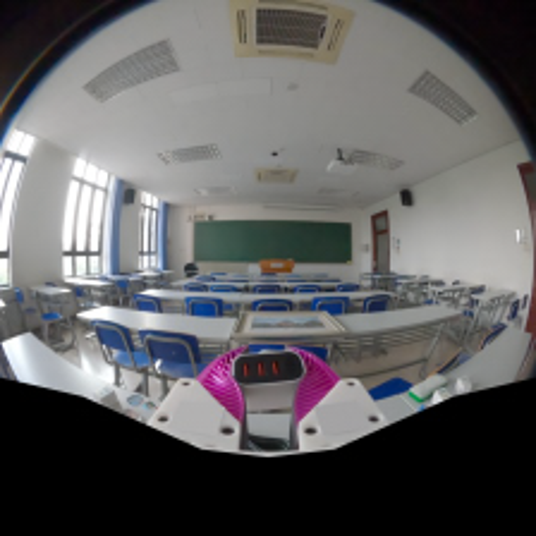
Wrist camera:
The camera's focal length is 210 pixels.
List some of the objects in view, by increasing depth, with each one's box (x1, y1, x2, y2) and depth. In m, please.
blue chair: [91, 321, 153, 395]; 1.002 m
blue chair: [139, 330, 208, 397]; 1.024 m
blue chair: [134, 294, 163, 313]; 1.771 m
blue chair: [251, 299, 292, 311]; 1.823 m
blue chair: [311, 297, 349, 316]; 1.904 m
blue chair: [364, 294, 390, 313]; 1.927 m
blue chair: [184, 297, 223, 316]; 1.938 m
blue curtain: [103, 177, 124, 275]; 3.647 m
black wall speaker: [124, 189, 136, 203]; 4.288 m
black wall speaker: [400, 189, 414, 206]; 4.384 m
orange wooden podium: [258, 258, 294, 273]; 5.851 m
brown door: [371, 211, 390, 273]; 6.214 m
green chalkboard: [194, 220, 352, 263]; 6.878 m

